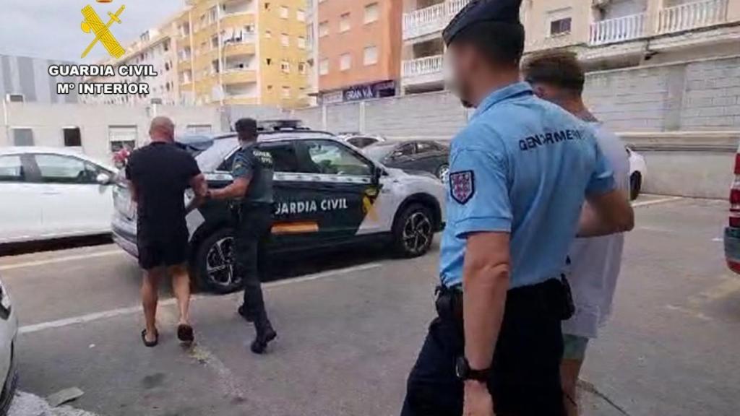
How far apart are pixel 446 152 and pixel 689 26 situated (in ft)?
27.6

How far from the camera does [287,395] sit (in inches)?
125

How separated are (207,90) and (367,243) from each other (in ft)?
165

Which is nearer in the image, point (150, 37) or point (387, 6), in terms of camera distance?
point (387, 6)

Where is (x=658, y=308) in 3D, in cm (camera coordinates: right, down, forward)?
(251, 87, 454)

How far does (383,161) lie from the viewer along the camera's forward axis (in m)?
12.2

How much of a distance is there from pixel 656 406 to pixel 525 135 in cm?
243

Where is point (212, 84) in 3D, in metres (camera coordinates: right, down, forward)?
(-15.28, -12.05, 50.88)

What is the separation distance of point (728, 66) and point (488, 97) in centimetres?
1233

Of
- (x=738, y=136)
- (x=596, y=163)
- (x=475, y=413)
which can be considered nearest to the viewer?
(x=475, y=413)

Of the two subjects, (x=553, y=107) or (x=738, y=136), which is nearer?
(x=553, y=107)

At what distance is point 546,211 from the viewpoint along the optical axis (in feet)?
4.72

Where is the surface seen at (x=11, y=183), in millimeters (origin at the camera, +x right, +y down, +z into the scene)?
(-4804, -334, 7008)

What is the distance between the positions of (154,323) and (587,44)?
59.6ft

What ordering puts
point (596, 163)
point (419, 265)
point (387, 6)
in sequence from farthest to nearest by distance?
point (387, 6) > point (419, 265) > point (596, 163)

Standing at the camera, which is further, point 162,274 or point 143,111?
point 143,111

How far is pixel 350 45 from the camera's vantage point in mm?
30922

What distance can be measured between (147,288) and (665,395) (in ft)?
11.6

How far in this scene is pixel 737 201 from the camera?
395cm

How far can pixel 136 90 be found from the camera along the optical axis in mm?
42531

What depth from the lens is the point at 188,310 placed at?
417 cm

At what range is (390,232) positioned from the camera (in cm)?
631

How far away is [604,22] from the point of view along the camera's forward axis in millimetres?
17625
